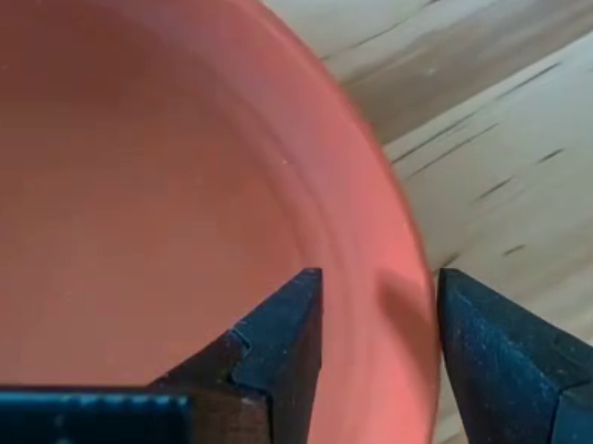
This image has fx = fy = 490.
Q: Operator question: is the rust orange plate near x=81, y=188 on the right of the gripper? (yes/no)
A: no
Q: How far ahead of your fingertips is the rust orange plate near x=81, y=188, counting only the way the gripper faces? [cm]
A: 1.5 cm or so.
